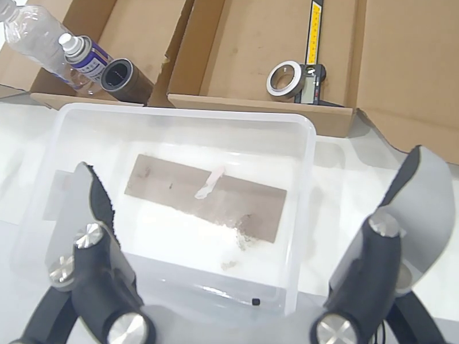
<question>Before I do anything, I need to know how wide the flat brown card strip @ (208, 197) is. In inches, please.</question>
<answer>2.3 in.</answer>
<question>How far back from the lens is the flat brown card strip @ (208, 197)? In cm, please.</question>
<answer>34.1 cm.</answer>
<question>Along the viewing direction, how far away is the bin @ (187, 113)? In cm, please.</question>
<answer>28.7 cm.</answer>
